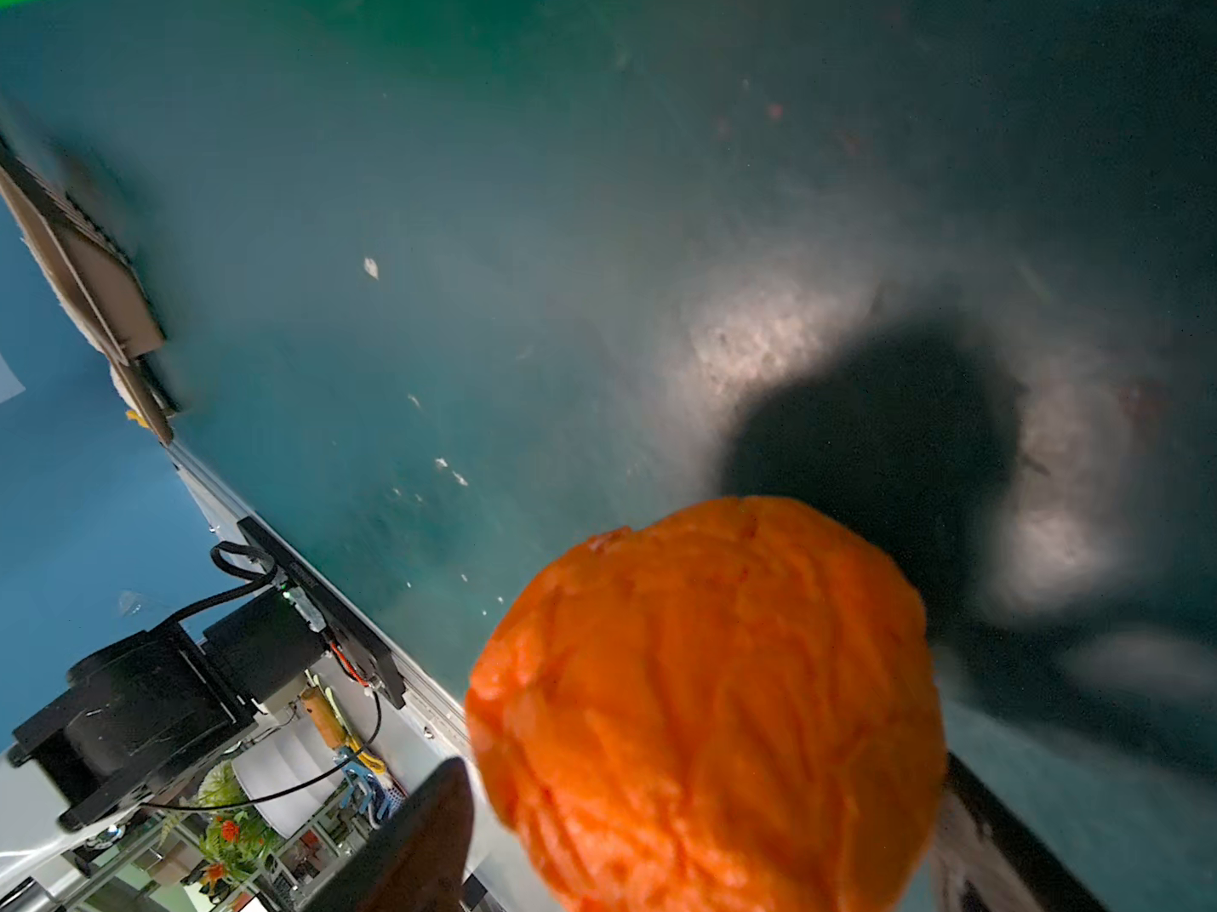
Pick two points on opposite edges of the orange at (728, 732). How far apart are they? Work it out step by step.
True size ≈ 6.2 cm
Edge pixels: (558, 898), (896, 569)
Apparent size = sqrt((896 - 558)^2 + (898 - 569)^2) = 472 px
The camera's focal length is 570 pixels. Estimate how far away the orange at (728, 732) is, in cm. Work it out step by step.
Distance = focal length * true size / apparent size = 570 * 6.2 / 472 = 7.5 cm
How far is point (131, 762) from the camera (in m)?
0.340
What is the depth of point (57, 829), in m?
0.315
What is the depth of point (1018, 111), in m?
0.061
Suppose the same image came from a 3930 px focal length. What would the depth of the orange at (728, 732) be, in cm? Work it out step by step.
Distance = focal length * true size / apparent size = 3930 * 6.2 / 472 = 51.6 cm
